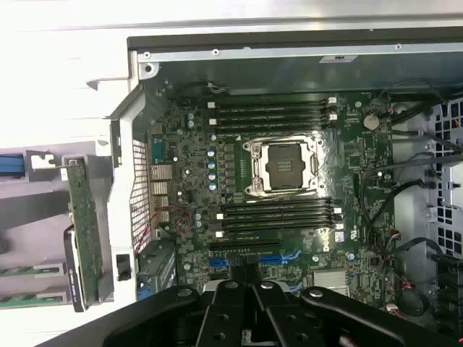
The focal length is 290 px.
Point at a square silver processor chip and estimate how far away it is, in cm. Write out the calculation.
Pixel: (285, 162)
Edge pixels: (253, 168), (317, 162)
Apparent size = √((317 - 253)² + (168 - 162)²) = 64 px
Actual size ≈ 8.2 cm
Distance from the camera = focal length × actual size / apparent size = 290 × 8.2 / 64 = 37.2 cm
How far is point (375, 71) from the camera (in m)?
0.28
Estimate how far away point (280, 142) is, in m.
0.36
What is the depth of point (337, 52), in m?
0.21
